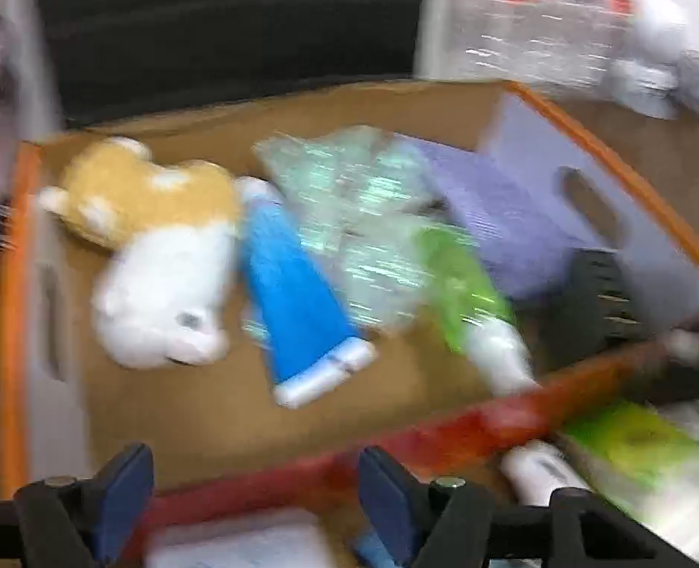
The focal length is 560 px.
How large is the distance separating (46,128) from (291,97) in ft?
0.76

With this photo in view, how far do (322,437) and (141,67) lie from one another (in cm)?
24.8

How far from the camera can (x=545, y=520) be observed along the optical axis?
0.294ft

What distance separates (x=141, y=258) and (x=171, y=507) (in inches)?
5.08

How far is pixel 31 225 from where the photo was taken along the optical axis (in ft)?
0.78

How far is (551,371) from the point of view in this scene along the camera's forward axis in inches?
10.97

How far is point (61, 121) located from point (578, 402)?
0.34m

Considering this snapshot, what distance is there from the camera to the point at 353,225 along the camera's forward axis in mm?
292

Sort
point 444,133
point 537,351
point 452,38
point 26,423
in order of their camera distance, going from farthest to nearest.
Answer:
point 452,38
point 444,133
point 537,351
point 26,423

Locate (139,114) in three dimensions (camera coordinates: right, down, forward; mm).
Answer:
(-134, -114, 338)

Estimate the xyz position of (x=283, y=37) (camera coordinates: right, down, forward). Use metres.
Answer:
(-0.038, -0.159, 0.336)

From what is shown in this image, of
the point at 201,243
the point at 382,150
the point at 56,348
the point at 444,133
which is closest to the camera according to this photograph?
the point at 56,348

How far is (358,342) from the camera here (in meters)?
0.24

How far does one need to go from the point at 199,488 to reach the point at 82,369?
132 mm

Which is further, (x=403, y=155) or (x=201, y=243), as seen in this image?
(x=403, y=155)

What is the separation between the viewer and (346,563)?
20.5 centimetres

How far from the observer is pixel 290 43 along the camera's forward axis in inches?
13.39

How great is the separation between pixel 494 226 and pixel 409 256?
2.53 inches

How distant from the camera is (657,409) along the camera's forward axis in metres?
0.25

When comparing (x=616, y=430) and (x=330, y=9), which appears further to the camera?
(x=330, y=9)

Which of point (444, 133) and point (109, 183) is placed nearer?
point (109, 183)

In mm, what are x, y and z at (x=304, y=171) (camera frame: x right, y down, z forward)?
(-25, -65, 319)

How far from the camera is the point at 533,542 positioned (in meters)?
0.09
